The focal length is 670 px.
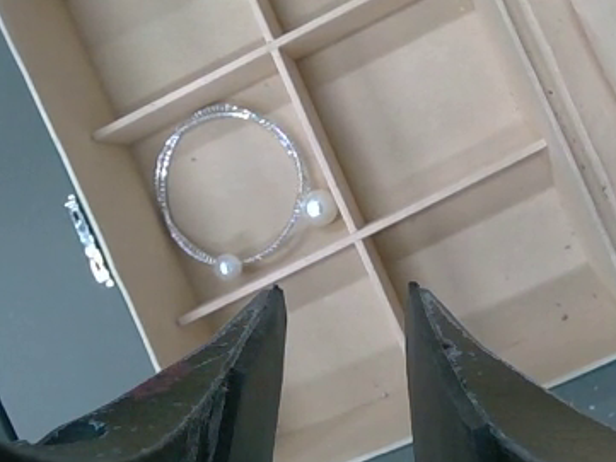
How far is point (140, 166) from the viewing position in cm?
29.8

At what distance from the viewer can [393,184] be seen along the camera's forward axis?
28.1 centimetres

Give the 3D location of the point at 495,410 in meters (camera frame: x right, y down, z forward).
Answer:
(0.024, 0.022, 0.083)

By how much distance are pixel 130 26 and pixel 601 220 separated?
0.212 meters

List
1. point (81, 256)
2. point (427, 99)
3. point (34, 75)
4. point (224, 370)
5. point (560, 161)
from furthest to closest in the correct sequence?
point (81, 256)
point (427, 99)
point (34, 75)
point (560, 161)
point (224, 370)

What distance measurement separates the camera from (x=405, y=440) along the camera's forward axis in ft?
0.760

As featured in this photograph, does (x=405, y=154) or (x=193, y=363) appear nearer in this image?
(x=193, y=363)

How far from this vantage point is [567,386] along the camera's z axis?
0.921 feet

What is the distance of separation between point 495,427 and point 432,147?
21.2 centimetres

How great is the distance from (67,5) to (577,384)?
0.278m

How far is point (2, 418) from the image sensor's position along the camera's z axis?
33.1 centimetres

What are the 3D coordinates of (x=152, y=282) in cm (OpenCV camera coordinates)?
(-6.0, 2.0, 26.8)

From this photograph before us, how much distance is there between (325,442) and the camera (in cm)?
26.6

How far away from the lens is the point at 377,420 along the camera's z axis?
0.869 feet

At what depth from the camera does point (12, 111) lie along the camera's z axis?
31.6cm

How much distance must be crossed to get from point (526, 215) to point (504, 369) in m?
0.187

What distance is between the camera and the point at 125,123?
26.8 centimetres

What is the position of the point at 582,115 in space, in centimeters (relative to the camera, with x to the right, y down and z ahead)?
(9.1, -3.9, 21.5)

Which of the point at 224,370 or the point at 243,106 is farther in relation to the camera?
the point at 243,106

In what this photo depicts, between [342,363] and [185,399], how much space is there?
0.210 meters

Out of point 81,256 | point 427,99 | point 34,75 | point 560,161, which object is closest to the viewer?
point 560,161

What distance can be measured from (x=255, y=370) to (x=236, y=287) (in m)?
0.193

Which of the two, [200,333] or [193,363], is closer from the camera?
[193,363]
